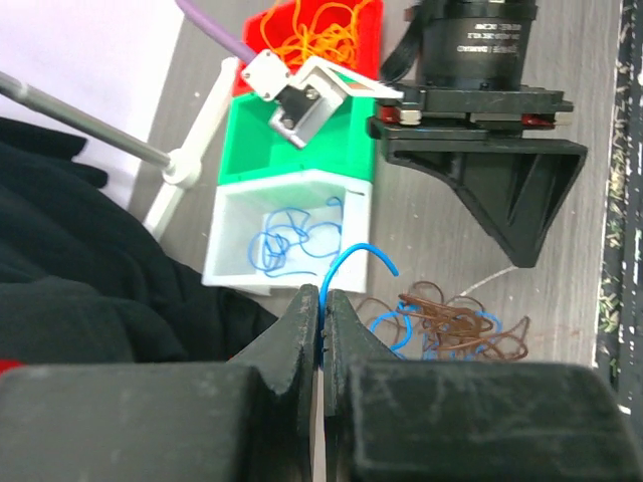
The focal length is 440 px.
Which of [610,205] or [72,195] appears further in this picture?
[72,195]

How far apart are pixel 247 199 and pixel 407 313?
23.2 centimetres

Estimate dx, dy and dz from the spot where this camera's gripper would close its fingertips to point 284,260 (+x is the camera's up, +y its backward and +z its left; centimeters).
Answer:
(-0.5, -38.4, 4.4)

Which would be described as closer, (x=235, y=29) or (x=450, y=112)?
(x=450, y=112)

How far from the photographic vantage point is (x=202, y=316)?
1.746 ft

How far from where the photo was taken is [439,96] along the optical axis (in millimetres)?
205

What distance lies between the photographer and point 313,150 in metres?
0.558

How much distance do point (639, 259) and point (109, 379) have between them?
41.4 cm

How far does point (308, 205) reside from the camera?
1.726ft

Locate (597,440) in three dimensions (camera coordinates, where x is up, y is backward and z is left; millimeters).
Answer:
(-14, -31, -20)

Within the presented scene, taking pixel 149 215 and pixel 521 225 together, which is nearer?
pixel 521 225

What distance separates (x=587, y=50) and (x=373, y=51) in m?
0.219

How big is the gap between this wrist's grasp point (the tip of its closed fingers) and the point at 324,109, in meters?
0.115

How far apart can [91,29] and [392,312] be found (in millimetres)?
674

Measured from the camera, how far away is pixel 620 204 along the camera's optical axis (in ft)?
1.191

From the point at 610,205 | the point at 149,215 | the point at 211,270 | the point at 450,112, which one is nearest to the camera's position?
the point at 450,112

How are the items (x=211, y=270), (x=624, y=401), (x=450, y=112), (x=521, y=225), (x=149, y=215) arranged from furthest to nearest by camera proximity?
(x=149, y=215)
(x=211, y=270)
(x=624, y=401)
(x=521, y=225)
(x=450, y=112)

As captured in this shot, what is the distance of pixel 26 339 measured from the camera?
10.12 inches

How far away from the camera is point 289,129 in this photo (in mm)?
228

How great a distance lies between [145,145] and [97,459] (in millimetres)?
635

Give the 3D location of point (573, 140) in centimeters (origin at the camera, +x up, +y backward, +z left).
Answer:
(9.3, -39.7, -23.3)

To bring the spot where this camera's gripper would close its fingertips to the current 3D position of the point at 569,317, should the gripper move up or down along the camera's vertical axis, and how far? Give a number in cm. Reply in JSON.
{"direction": "down", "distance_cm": 4.6}

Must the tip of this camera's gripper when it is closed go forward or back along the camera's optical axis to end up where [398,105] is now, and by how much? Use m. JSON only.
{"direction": "forward", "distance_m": 0.066}

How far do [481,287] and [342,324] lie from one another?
0.334 metres

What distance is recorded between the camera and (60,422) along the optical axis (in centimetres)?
3.2

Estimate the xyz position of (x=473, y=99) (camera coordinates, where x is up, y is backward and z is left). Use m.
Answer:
(0.068, -0.207, -0.073)

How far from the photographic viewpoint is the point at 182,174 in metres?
0.654
